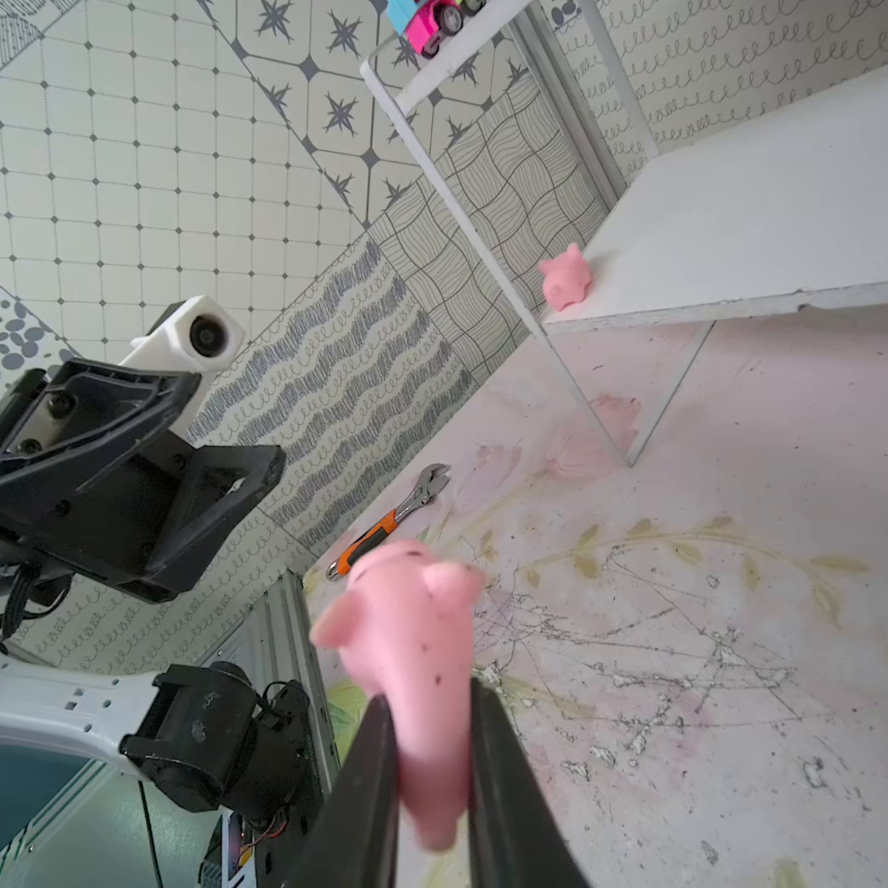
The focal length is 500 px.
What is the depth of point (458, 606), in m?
0.091
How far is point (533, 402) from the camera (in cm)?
61.8
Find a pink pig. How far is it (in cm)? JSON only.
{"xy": [397, 624], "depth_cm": 8.8}
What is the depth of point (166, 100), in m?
0.545
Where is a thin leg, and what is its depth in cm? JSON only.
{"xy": [367, 69], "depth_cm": 29.3}
